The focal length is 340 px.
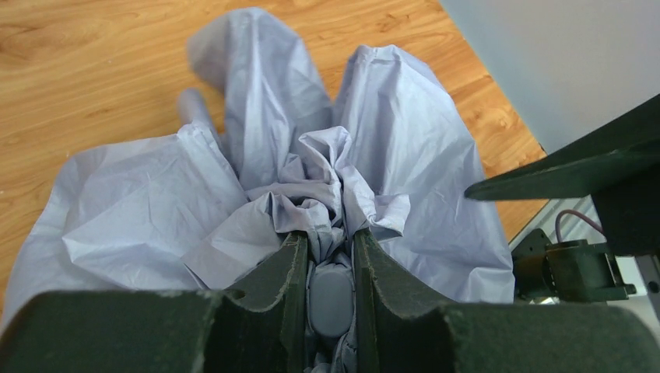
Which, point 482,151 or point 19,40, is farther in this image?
point 482,151

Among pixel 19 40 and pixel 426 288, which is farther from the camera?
pixel 19 40

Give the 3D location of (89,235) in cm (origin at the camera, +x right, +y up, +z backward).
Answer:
(-13.9, -2.6, -18.8)

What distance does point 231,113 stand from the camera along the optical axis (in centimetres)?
22.6

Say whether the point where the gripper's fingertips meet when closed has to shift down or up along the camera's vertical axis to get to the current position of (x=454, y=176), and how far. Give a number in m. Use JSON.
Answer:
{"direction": "up", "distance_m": 0.026}

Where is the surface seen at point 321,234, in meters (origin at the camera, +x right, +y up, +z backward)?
(-0.005, -0.016, -0.123)

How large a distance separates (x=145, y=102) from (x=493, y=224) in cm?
40.0

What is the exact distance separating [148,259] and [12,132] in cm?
28.7

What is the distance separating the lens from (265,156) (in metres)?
0.22

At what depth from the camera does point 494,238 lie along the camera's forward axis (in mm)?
212

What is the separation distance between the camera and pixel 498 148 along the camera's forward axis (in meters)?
0.61

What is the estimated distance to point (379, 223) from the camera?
135mm

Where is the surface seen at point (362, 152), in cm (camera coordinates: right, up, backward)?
(1.6, 2.2, -20.1)

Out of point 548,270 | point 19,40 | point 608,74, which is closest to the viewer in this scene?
point 19,40

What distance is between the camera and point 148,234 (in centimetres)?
19.7

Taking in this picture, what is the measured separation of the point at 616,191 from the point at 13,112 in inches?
20.67

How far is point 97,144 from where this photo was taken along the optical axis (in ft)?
1.21

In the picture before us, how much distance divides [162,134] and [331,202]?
344mm

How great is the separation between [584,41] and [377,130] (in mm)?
576

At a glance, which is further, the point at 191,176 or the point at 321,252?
the point at 191,176

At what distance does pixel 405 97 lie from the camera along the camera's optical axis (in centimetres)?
20.5

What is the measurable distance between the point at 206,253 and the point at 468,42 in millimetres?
737

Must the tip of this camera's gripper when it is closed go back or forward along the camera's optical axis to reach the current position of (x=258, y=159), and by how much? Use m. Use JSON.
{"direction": "forward", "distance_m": 0.068}

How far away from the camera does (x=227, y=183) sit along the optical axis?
207mm

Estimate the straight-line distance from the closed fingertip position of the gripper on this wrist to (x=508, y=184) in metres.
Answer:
0.10

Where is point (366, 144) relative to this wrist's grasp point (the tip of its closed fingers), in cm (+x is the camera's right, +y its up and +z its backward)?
(2.0, 4.5, -5.4)

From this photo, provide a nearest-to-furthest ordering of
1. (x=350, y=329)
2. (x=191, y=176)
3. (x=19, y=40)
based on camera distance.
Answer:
(x=350, y=329) < (x=191, y=176) < (x=19, y=40)
